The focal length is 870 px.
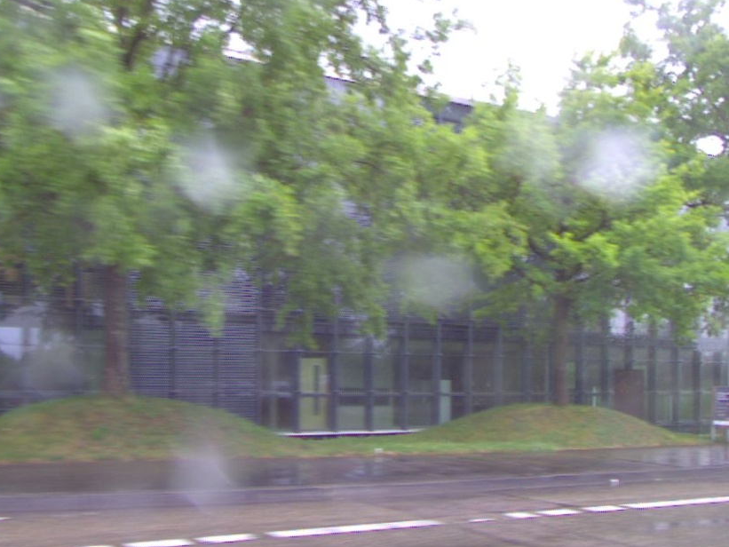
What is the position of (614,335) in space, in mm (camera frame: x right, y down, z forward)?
(9272, 2289, 33731)

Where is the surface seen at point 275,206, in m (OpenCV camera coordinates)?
(-1.14, -0.81, 11.11)

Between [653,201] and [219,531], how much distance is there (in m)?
14.2

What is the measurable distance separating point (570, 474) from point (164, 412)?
6.60 meters

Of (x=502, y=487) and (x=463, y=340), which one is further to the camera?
(x=463, y=340)

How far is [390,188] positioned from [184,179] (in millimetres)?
4525

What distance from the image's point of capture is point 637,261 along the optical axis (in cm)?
1780

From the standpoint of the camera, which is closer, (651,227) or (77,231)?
(77,231)

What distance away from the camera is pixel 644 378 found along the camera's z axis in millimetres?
34490

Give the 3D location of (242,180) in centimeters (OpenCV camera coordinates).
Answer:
(-161, -116, 1155)

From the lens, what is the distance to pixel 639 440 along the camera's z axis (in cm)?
1966

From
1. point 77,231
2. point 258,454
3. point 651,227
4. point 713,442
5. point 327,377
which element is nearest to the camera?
point 77,231

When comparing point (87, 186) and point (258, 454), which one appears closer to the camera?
point (87, 186)

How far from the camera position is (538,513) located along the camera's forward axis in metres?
9.39

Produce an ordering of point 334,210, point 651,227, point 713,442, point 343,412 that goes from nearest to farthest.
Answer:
point 334,210
point 651,227
point 713,442
point 343,412

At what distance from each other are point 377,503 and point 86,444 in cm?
552

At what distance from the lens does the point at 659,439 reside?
2000 centimetres

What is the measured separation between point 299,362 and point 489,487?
14658mm

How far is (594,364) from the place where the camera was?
33.2 metres

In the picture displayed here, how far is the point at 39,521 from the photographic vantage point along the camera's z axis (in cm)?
786

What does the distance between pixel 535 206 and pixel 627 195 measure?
4.03 metres

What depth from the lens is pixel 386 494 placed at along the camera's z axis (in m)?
11.1

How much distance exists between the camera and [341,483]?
35.9 feet
